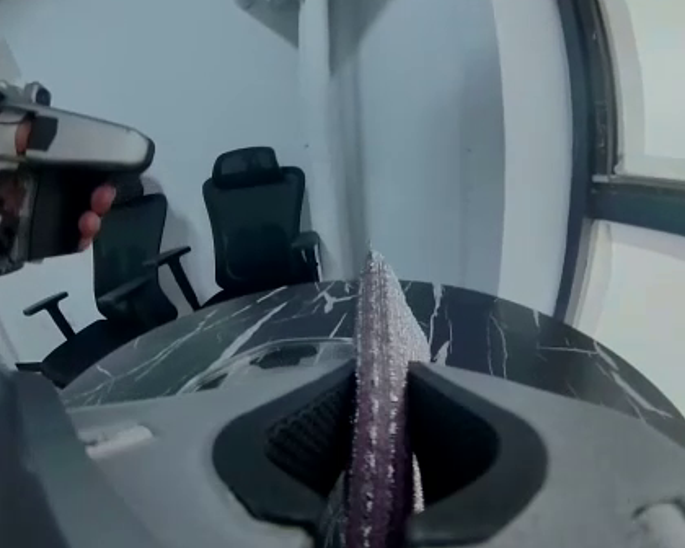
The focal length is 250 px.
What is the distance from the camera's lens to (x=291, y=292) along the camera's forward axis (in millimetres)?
559

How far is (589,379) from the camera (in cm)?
19.2

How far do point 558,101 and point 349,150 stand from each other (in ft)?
2.80

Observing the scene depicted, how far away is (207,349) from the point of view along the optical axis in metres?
0.38

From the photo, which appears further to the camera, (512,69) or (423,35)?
(423,35)

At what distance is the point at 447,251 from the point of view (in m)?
0.55

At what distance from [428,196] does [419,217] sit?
0.07m

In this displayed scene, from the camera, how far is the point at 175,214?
1176mm

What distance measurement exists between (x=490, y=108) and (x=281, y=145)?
113.8 centimetres

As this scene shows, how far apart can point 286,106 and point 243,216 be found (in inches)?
24.47

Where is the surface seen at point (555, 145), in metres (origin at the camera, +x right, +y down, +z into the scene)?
(0.415, -0.246, 0.329)

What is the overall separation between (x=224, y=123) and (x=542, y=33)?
4.452 feet

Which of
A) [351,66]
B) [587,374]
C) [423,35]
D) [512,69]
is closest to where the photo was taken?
[587,374]

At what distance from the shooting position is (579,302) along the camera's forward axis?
18.53 inches

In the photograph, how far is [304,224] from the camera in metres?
1.21

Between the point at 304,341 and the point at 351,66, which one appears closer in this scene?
the point at 304,341

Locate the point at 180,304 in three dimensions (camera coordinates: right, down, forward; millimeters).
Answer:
(-829, 170, 1192)

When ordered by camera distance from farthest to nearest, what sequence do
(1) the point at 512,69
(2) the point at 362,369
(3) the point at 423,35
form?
1. (3) the point at 423,35
2. (1) the point at 512,69
3. (2) the point at 362,369

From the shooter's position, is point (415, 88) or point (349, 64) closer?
point (415, 88)

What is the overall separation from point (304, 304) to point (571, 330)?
1.546 ft

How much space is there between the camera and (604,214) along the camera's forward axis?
350 millimetres

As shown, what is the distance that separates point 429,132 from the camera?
501 millimetres

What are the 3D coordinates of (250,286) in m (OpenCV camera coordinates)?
(-0.464, 0.067, 1.241)
